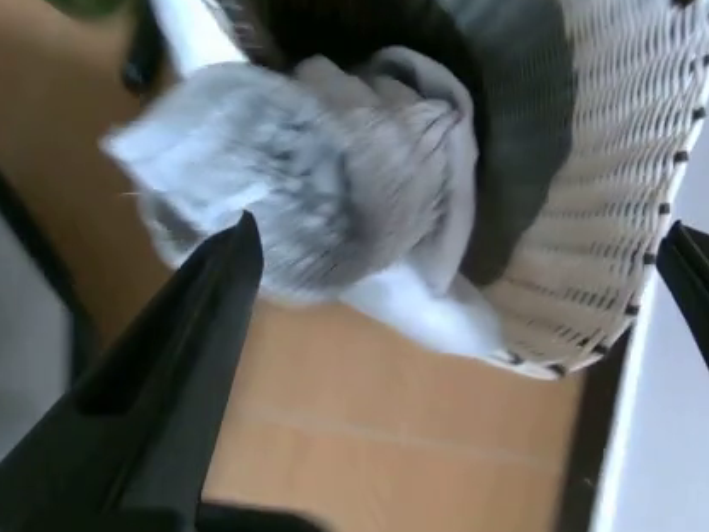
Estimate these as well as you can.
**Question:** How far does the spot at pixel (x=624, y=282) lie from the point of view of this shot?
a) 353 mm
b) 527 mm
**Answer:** a) 353 mm

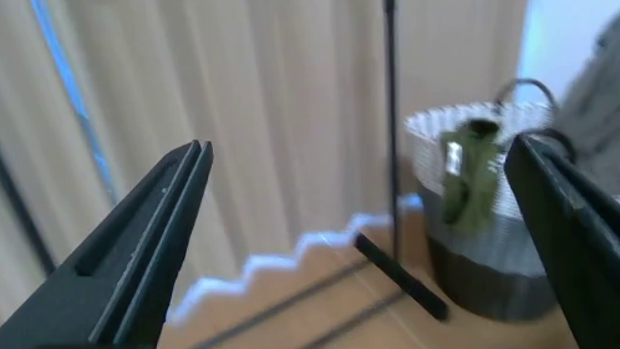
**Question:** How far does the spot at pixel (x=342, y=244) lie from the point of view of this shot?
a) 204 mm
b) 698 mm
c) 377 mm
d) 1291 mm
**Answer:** d) 1291 mm

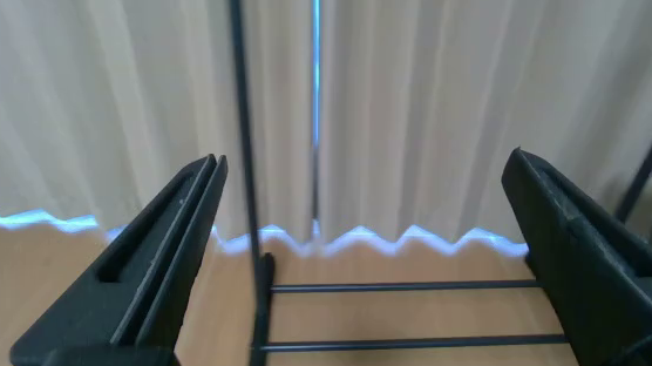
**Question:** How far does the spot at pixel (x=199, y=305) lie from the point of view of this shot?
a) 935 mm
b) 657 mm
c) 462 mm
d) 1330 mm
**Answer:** a) 935 mm

